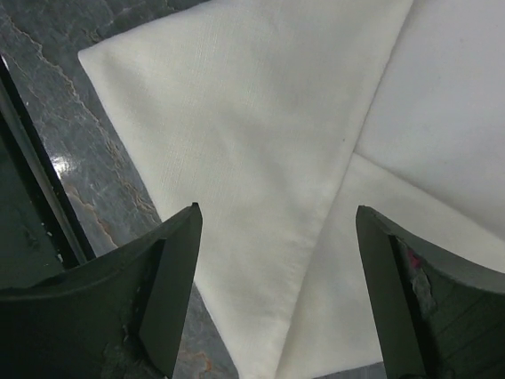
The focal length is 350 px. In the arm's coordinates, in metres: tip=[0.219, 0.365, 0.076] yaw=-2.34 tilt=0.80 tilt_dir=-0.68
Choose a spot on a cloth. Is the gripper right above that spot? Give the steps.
Cloth: pixel (236, 98)
Where the gripper would land: (288, 194)
Gap right in the image ~ -0.030 m
Gap up in the image ~ 0.057 m
Image right, in the arm's axes = (cos(yaw), sin(yaw)) = (cos(-2.34), sin(-2.34)) = (-0.696, -0.718)
Image up, in the arm's axes = (-sin(yaw), cos(yaw)) = (0.718, -0.696)
Move = gap right * image right + gap up * image up = -0.030 * (-0.696, -0.718) + 0.057 * (0.718, -0.696) = (0.062, -0.018) m
Target = tip + move = (0.219, 0.365) + (0.062, -0.018) = (0.281, 0.347) m
Length of the move = sqrt(0.062**2 + (-0.018)**2) = 0.065 m
Lined up (within 0.02 m)? 0.065 >= 0.02, so no
